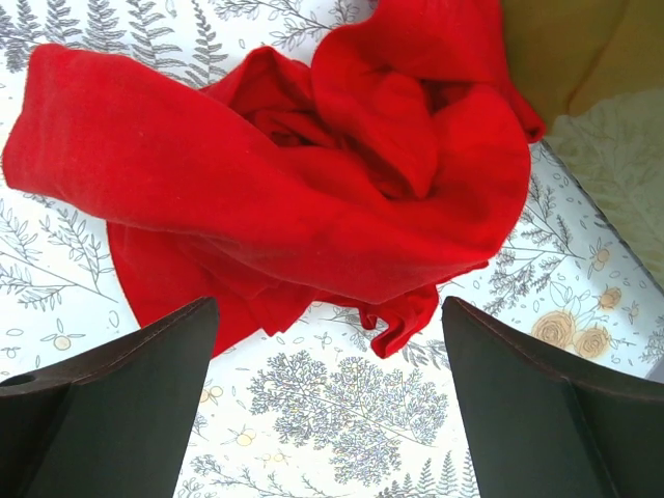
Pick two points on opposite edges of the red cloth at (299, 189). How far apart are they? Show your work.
Real span: about 19.0 cm
Endpoints: (96, 216), (529, 159)
Apparent span = sqrt((529 - 96)^2 + (216 - 159)^2) = 437 px
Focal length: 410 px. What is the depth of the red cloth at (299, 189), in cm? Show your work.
Depth = focal length * real span / apparent span = 410 * 19.0 / 437 = 17.8 cm
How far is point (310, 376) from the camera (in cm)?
28.4
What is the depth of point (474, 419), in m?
0.116
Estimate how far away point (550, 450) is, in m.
0.076
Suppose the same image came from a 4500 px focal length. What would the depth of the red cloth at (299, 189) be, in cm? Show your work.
Depth = focal length * real span / apparent span = 4500 * 19.0 / 437 = 195.7 cm
